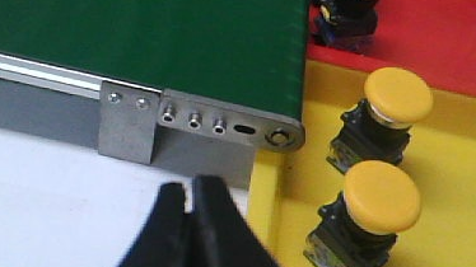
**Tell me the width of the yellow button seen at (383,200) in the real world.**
I'd say 3.6 centimetres.

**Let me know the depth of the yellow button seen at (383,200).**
The yellow button seen at (383,200) sits about 29.7 centimetres away.

